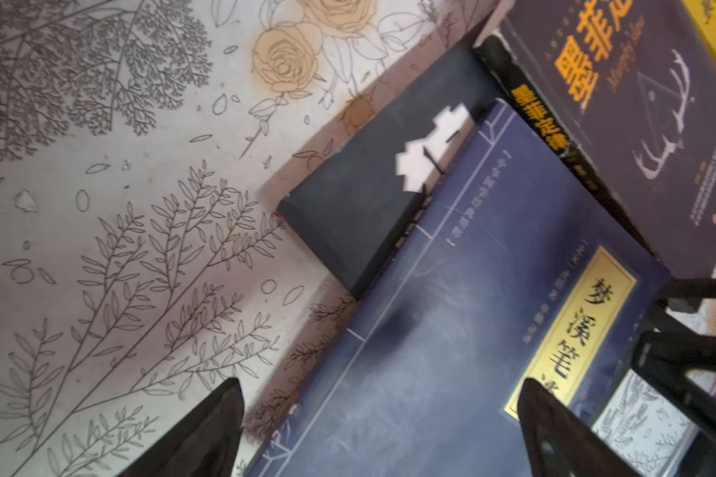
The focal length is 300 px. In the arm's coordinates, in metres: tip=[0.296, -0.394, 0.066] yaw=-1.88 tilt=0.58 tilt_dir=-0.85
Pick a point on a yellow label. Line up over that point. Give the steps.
Yellow label: pixel (559, 364)
Spot straight below the gripper: (361, 352)
Offset right in the picture ≈ 0.100 m
Offset up in the picture ≈ -0.016 m
Picture right, in the arm's axes = (cos(yaw), sin(yaw)) = (cos(-1.88), sin(-1.88)) = (-0.304, -0.953)
Picture up, in the arm's axes = (-sin(yaw), cos(yaw)) = (0.953, -0.304)
Move = offset right × picture right + offset up × picture up = 0.100 × (-0.304, -0.953) + (-0.016) × (0.953, -0.304) = (-0.046, -0.090) m
New position = tip + move = (0.296, -0.394) + (-0.046, -0.090) = (0.250, -0.484) m
Distance to move = √((-0.046)² + (-0.090)²) = 0.101 m
Lined up to begin with (within 0.02 m)? 0.101 ≥ 0.02, so no
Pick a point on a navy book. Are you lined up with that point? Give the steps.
Navy book: pixel (518, 285)
Spot straight below the gripper: (361, 352)
Offset right in the picture ≈ 0.074 m
Offset up in the picture ≈ 0.022 m
Picture right, in the arm's axes = (cos(yaw), sin(yaw)) = (cos(-1.88), sin(-1.88)) = (-0.304, -0.953)
Picture up, in the arm's axes = (-sin(yaw), cos(yaw)) = (0.953, -0.304)
Move = offset right × picture right + offset up × picture up = 0.074 × (-0.304, -0.953) + 0.022 × (0.953, -0.304) = (-0.002, -0.077) m
New position = tip + move = (0.296, -0.394) + (-0.002, -0.077) = (0.294, -0.471) m
Distance to move = √((-0.002)² + (-0.077)²) = 0.077 m
Lined up (within 0.02 m)? 0.077 ≥ 0.02, so no
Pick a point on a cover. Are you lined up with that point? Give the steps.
Cover: pixel (610, 72)
Spot straight below the gripper: (361, 352)
Offset right in the picture ≈ 0.130 m
Offset up in the picture ≈ 0.122 m
Picture right, in the arm's axes = (cos(yaw), sin(yaw)) = (cos(-1.88), sin(-1.88)) = (-0.304, -0.953)
Picture up, in the arm's axes = (-sin(yaw), cos(yaw)) = (0.953, -0.304)
Move = offset right × picture right + offset up × picture up = 0.130 × (-0.304, -0.953) + 0.122 × (0.953, -0.304) = (0.077, -0.161) m
New position = tip + move = (0.296, -0.394) + (0.077, -0.161) = (0.373, -0.555) m
Distance to move = √(0.077² + (-0.161)²) = 0.178 m
Lined up (within 0.02 m)? 0.178 ≥ 0.02, so no
